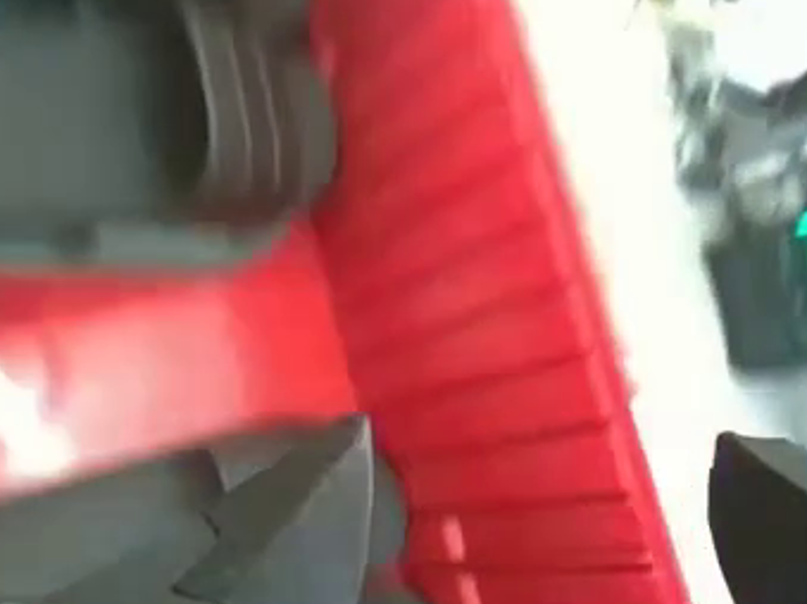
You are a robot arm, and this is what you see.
- Which way should I jog the tool to line it up with the bin located at (427, 296), left or right?
- Left.
- Tell me the distance from the viewpoint to the bin located at (427, 296).
- ~41.1 cm.
